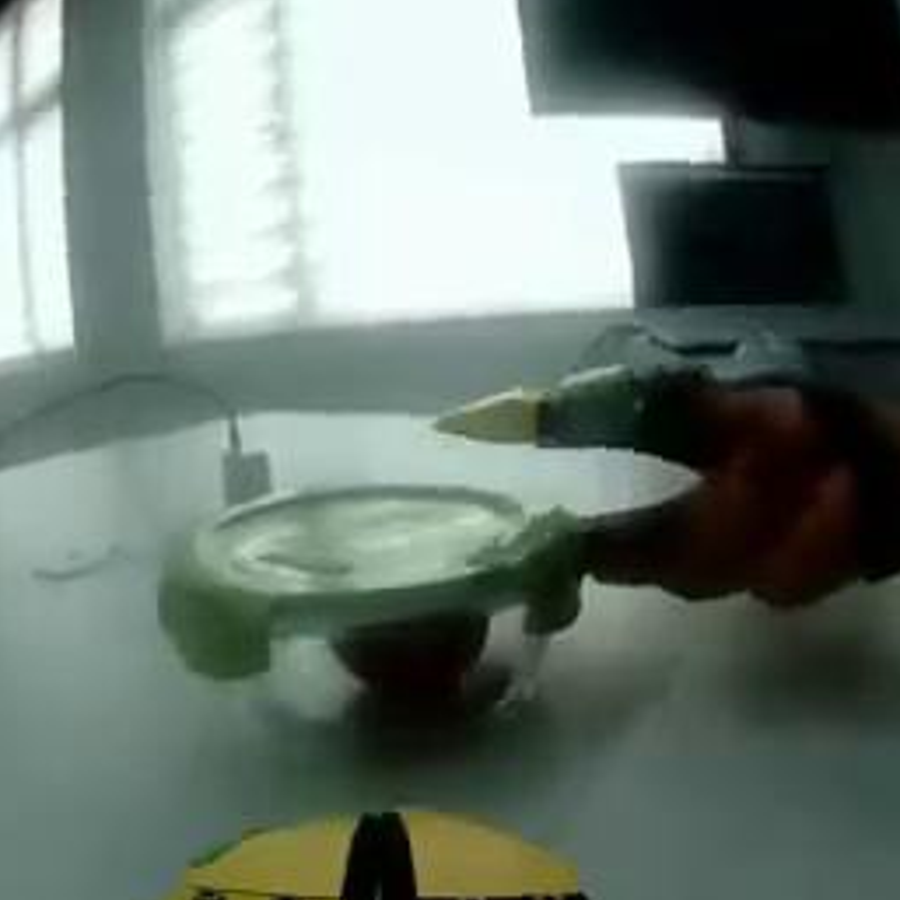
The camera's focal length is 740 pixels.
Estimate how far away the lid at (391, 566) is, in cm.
27.9
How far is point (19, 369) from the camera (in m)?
3.212
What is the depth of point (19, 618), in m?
0.431
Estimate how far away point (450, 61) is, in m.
1.584
